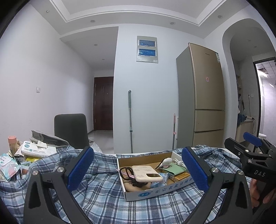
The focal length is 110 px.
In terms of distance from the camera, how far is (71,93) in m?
2.26

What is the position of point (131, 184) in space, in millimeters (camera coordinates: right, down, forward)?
(-17, 191, 251)

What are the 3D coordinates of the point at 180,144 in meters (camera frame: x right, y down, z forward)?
(0.613, 0.407, 1.401)

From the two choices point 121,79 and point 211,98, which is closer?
point 211,98

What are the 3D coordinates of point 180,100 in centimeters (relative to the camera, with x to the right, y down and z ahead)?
(60.4, -23.5, 143.2)

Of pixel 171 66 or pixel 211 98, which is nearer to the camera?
pixel 211 98

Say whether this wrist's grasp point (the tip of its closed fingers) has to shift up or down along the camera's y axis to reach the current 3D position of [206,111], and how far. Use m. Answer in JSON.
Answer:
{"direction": "up", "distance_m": 0.093}

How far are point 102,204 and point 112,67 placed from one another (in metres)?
4.15

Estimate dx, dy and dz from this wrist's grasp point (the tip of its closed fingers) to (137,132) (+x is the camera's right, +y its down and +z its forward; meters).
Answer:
(-0.003, 0.188, 1.347)

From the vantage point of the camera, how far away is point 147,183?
25.5cm

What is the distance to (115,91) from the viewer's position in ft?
4.68

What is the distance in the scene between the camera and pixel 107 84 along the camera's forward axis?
3.94 meters

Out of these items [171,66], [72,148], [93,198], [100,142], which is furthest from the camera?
[100,142]

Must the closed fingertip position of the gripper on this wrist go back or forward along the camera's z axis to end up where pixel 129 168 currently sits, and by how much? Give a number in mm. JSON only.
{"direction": "forward", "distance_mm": 148}

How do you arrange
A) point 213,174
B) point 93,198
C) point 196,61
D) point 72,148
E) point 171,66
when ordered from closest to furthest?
point 213,174 < point 93,198 < point 72,148 < point 196,61 < point 171,66

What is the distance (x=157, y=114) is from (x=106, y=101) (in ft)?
9.68

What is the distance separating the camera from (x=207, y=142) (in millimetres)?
1051

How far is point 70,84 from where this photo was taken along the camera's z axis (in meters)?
2.19

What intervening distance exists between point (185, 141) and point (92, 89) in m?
3.78

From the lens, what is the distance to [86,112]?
335.8 cm

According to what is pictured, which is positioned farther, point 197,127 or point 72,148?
point 197,127

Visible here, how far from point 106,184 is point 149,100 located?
130.8cm

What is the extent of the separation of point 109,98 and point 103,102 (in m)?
0.30

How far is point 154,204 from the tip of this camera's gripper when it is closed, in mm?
195

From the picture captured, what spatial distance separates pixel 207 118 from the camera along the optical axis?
3.379ft

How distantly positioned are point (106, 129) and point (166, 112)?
311.4 cm

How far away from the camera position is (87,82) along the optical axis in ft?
10.62
